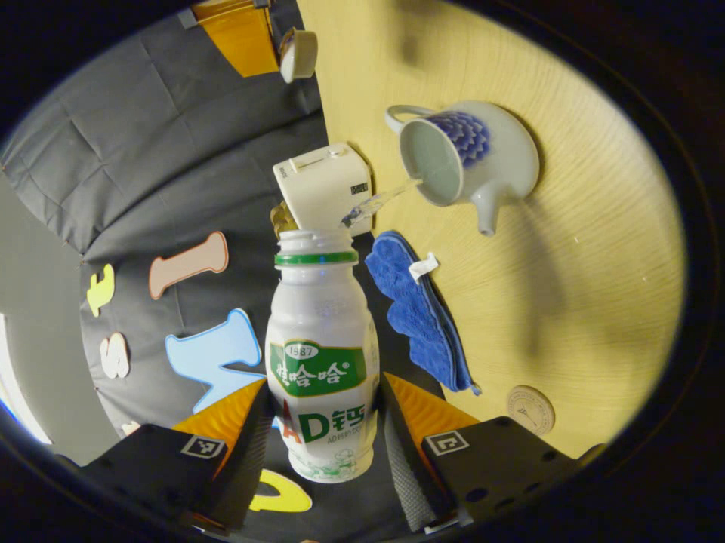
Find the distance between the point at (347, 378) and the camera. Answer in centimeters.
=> Approximately 10 cm.
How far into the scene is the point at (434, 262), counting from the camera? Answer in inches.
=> Roughly 13 in.
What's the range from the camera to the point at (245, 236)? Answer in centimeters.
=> It's about 58 cm away.
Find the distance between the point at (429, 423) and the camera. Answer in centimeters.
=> Around 8 cm.
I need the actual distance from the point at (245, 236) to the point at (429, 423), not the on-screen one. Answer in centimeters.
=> Around 63 cm.
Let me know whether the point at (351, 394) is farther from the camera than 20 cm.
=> No
